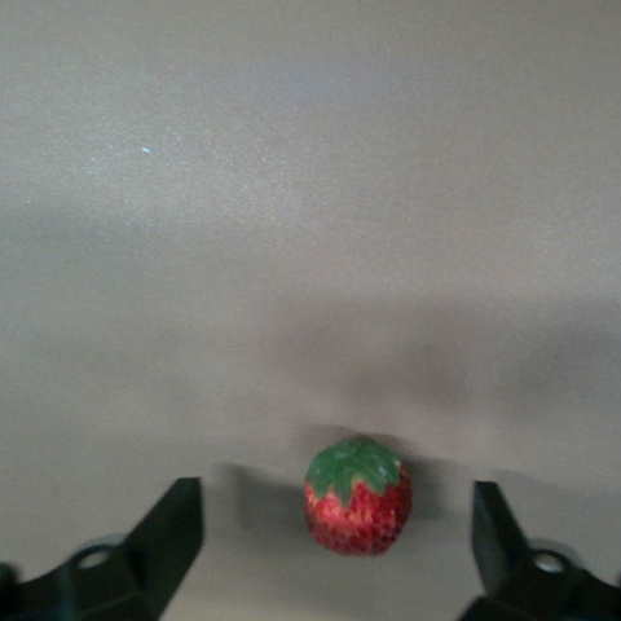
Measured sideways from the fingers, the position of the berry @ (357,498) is 0.6 centimetres right.
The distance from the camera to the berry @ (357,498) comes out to 13.8 centimetres.
